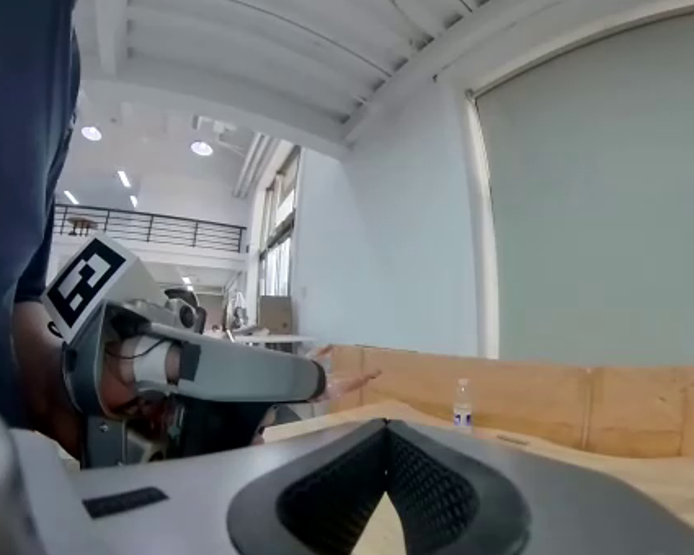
farther from camera (the point at column 497, row 426 vs the point at column 312, row 208)	point at column 312, row 208
Euclidean the point at column 503, row 319–the point at column 461, row 384 (m)	0.48
nearest pick (the point at column 503, row 319, the point at column 389, row 355)	point at column 503, row 319
the point at column 510, row 368 depth value (m)	0.75
